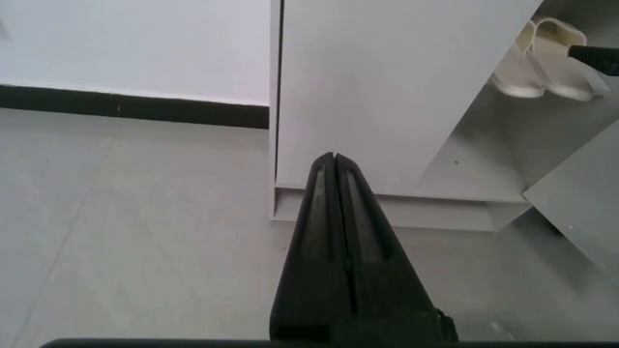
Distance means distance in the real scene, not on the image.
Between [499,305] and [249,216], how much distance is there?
53.7 cm

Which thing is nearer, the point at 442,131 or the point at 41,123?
the point at 442,131

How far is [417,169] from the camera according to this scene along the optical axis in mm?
517

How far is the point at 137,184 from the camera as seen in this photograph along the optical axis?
0.681m

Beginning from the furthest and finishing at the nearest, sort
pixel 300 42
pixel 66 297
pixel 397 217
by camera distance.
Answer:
1. pixel 397 217
2. pixel 66 297
3. pixel 300 42

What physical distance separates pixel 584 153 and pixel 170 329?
0.723 meters

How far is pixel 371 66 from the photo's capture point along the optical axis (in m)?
0.362

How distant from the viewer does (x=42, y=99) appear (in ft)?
2.382

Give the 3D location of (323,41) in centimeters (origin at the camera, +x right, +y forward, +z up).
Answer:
(1.8, 33.5, 14.5)

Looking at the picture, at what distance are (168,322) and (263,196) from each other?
0.296 meters

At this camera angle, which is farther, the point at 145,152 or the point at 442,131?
the point at 145,152

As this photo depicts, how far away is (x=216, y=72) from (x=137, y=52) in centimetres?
15.8

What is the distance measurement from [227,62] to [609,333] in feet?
3.086

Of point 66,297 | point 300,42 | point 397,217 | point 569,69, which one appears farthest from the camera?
point 397,217

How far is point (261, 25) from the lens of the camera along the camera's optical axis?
60.1 cm

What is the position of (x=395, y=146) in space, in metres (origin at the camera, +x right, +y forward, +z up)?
(0.133, 0.472, 0.047)

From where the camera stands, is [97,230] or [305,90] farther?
[97,230]

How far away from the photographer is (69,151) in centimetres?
70.5

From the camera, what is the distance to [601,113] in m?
0.461

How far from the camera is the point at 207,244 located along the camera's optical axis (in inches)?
24.66

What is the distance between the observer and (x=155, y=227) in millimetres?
634

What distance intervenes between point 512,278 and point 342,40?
0.623 m

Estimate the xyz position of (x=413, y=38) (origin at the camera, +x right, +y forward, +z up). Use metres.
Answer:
(0.114, 0.334, 0.148)
